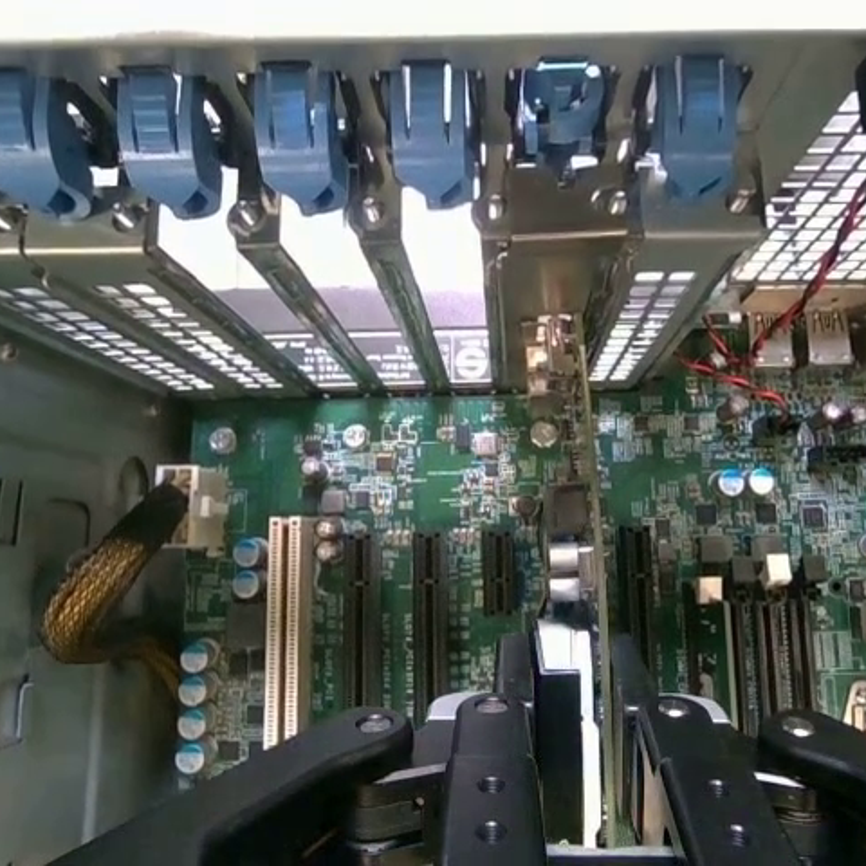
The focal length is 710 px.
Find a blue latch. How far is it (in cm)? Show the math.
Position in the image: (166, 143)
Opposite edges: (169, 71), (169, 206)
Size in pixels = 206 − 71 = 135 px
Physical size ≈ 1.9 cm
Distance from the camera = focal length × physical size / size in pixels = 710 × 1.9 / 135 = 10.0 cm
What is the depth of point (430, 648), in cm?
20.9
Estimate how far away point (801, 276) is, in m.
0.189
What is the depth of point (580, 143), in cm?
11.4
